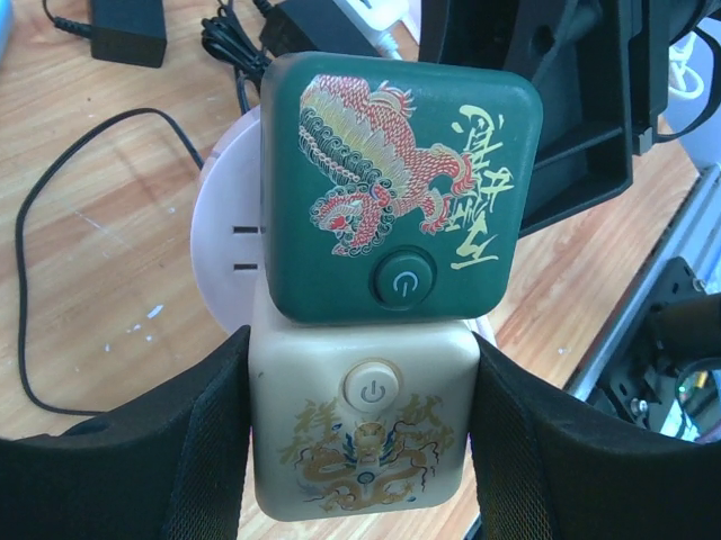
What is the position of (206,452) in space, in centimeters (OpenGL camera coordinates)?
(-2.6, -3.1, -8.3)

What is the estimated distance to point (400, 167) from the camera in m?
0.092

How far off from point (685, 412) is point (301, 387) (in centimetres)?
45.1

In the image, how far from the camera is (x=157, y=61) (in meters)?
0.266

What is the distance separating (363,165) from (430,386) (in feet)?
0.167

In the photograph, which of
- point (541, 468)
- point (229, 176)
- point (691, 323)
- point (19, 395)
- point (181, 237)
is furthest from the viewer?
point (691, 323)

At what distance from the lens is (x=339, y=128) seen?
0.292ft

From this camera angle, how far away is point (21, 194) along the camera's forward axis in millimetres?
223

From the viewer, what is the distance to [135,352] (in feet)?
0.749

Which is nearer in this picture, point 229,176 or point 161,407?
point 161,407

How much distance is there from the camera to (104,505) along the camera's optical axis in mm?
56

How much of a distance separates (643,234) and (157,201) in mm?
445

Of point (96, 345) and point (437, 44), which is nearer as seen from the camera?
point (437, 44)

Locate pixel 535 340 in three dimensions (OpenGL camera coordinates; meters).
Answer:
(0.130, -0.052, -0.359)

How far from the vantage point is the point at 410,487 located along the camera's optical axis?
0.117m

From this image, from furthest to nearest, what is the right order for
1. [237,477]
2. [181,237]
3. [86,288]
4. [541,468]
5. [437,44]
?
[181,237] > [86,288] > [437,44] > [237,477] > [541,468]

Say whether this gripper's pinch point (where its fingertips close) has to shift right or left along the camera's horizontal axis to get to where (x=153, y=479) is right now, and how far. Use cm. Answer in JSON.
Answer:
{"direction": "left", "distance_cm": 2.9}

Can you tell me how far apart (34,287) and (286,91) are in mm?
188

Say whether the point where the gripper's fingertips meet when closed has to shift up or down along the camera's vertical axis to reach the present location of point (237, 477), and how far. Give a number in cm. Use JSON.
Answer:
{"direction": "down", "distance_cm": 2.4}

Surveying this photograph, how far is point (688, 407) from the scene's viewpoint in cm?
42.8

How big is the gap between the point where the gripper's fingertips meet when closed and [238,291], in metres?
0.056

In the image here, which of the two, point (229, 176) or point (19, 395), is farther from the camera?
point (19, 395)

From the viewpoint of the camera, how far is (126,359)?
0.740 feet

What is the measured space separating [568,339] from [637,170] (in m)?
0.238

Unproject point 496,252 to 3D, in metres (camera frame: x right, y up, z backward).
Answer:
(0.028, 0.004, -0.102)

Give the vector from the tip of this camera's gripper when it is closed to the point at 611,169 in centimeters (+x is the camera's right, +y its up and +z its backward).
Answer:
(8.8, 5.6, -2.3)
